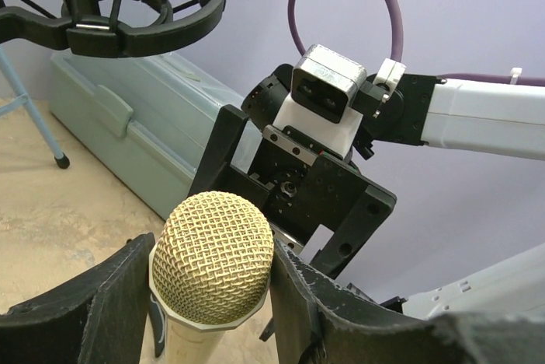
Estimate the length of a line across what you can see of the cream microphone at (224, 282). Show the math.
Actual size ≈ 4.3 cm
Edge pixels: (149, 282), (269, 282)
Apparent size = 269 - 149 = 120 px
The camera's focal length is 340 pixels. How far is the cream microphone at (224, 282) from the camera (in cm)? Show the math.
Depth = focal length × actual size / apparent size = 340 × 4.3 / 120 = 12.2 cm
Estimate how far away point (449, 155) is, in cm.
56.0
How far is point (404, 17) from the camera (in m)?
0.555
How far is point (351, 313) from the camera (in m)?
0.069
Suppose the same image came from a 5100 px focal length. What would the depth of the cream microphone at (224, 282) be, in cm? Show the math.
Depth = focal length × actual size / apparent size = 5100 × 4.3 / 120 = 182.8 cm
